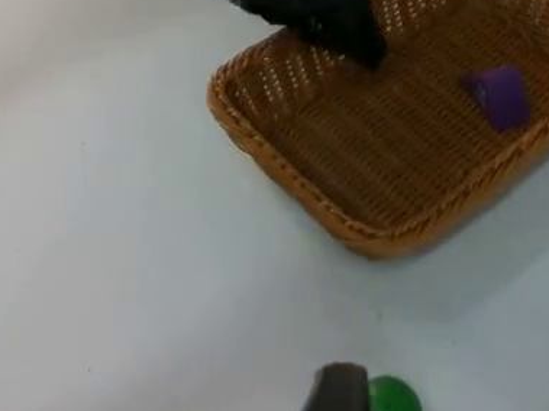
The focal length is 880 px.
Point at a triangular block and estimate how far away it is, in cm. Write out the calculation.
Pixel: (500, 96)
Endpoints: (490, 69), (503, 133)
Span in pixels = sqrt((503 - 490)^2 + (133 - 69)^2) = 65 px
Actual span: about 4.9 cm
Distance from the camera = focal length * actual span / span in pixels = 880 * 4.9 / 65 = 66.3 cm
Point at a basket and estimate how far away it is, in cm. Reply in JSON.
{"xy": [430, 90], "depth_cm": 69.8}
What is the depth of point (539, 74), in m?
0.712
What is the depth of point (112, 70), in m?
0.714
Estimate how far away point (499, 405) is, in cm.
54.7
